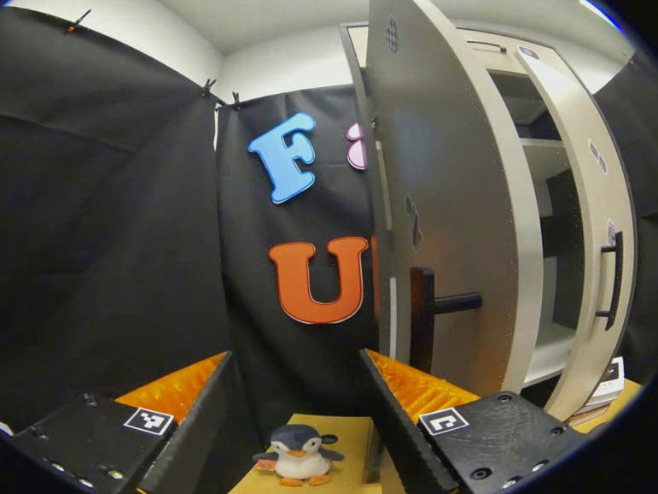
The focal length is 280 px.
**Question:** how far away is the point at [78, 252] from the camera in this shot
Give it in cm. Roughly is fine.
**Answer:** Looks like 42cm.

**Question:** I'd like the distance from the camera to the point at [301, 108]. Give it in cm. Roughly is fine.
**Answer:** The depth is 95cm.

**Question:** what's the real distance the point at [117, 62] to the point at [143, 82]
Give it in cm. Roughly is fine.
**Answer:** 13cm or so.

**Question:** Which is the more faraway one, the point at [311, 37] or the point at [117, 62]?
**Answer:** The point at [311, 37] is the more distant one.

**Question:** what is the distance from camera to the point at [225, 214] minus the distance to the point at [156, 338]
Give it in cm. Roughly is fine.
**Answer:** 33cm more distance.

